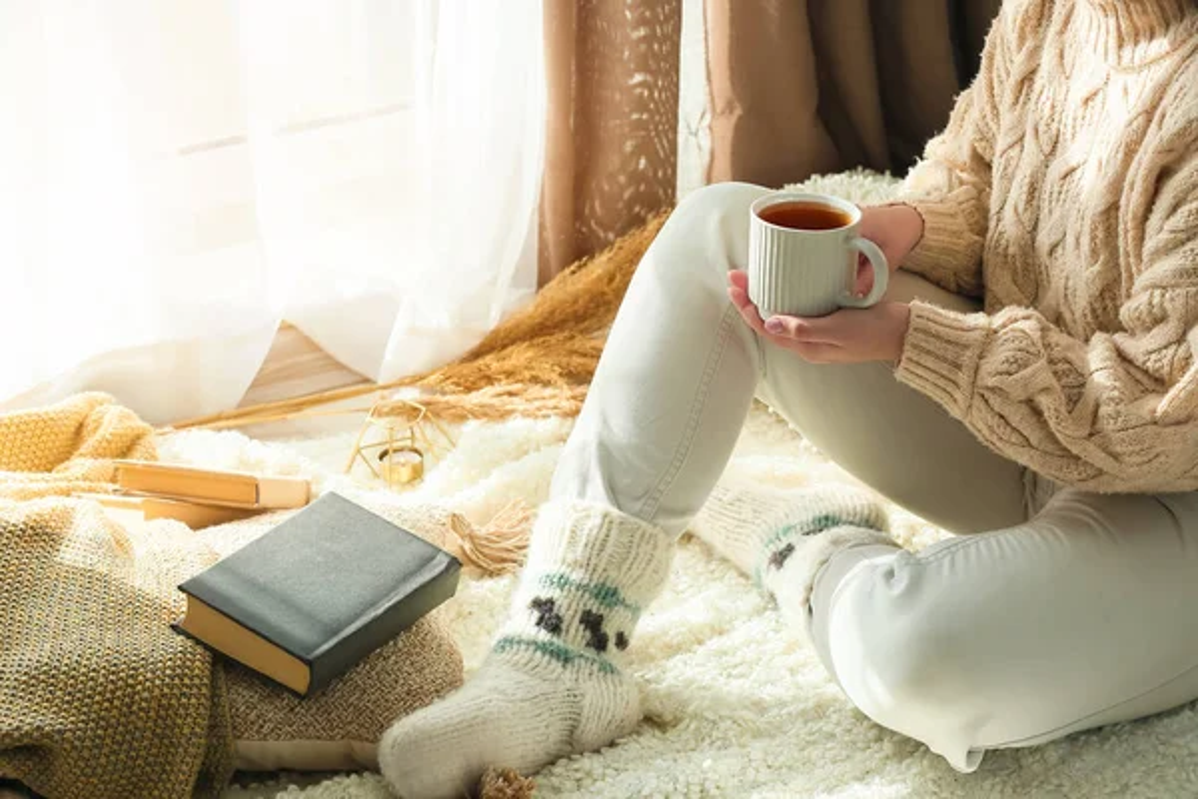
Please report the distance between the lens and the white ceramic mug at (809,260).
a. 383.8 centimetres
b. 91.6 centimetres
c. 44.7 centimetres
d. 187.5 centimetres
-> d
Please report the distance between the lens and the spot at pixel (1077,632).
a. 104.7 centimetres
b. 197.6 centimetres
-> b
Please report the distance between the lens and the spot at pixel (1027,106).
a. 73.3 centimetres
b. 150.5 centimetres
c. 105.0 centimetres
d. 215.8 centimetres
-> d
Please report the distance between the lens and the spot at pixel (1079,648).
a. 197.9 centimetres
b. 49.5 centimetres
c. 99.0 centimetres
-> a
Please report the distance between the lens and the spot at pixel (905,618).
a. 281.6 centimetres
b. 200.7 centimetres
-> b
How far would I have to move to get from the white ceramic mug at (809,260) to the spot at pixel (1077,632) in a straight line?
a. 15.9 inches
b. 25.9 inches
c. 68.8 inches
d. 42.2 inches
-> a
